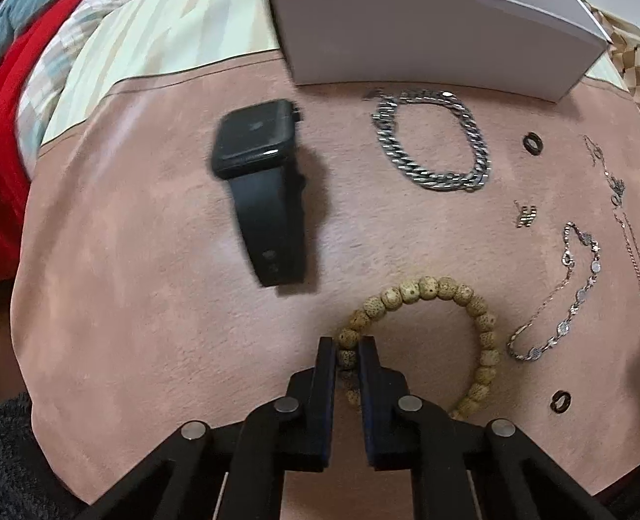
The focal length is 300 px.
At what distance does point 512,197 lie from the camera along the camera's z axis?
5.24 inches

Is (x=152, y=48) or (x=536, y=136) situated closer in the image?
(x=536, y=136)

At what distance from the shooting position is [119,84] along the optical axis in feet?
0.527

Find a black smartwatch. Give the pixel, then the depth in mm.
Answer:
[262, 179], 100 mm

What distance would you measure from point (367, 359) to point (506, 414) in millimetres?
88

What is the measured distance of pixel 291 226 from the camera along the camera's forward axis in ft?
0.364

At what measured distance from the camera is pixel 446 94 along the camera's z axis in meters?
0.145

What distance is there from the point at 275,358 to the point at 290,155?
88 mm

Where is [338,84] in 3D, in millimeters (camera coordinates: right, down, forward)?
(9, -101, 153)

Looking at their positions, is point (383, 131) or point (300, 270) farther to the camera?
point (383, 131)

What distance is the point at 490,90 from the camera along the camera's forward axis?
0.474 ft

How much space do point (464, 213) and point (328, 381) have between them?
0.335 feet

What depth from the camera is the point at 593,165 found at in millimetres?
130

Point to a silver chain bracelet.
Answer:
(433, 144)

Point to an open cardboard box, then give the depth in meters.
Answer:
[431,40], 0.116 meters

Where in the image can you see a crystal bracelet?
[557,295]

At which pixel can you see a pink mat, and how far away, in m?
[146, 306], 0.143 m

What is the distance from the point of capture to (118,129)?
0.533ft

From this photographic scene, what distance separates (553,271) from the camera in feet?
0.409

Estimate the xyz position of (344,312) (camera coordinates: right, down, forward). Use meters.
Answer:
(0.011, 0.023, 0.133)

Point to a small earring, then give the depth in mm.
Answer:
[524,215], 131 mm

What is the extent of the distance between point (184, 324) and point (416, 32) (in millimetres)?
186

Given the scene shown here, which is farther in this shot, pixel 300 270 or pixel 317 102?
pixel 317 102
